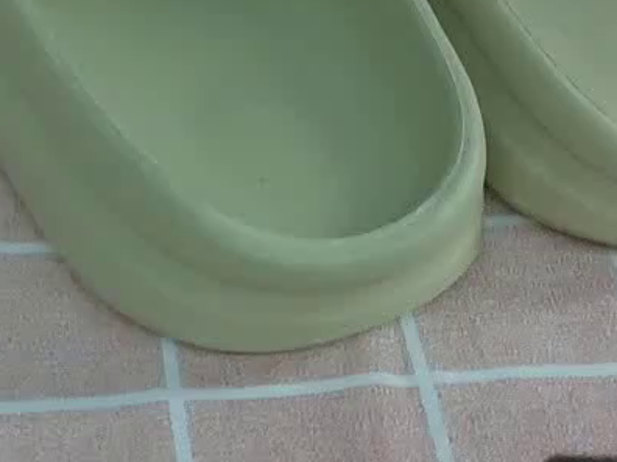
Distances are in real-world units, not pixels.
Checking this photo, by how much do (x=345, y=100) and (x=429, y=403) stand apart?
67 millimetres

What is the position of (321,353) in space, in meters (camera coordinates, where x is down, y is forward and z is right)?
(0.023, 0.262, 0.002)

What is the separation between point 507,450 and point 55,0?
13.8cm

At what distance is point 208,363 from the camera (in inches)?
10.13

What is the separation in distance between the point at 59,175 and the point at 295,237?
0.046 meters

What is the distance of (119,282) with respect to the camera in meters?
0.257

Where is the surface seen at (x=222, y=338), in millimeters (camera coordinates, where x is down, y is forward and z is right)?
(20, 256, -16)

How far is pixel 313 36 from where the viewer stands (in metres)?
0.295

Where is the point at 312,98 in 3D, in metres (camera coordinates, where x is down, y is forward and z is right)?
(-0.027, 0.289, 0.001)

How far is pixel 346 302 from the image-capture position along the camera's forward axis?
256mm

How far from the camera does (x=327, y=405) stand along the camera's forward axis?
254 millimetres

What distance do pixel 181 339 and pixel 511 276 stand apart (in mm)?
69

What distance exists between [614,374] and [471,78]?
65 mm

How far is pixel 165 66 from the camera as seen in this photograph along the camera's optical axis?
29.6 cm

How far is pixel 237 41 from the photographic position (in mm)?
300

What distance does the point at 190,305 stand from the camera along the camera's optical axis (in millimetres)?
253

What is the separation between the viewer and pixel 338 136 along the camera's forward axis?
0.930 ft

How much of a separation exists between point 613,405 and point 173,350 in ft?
0.266
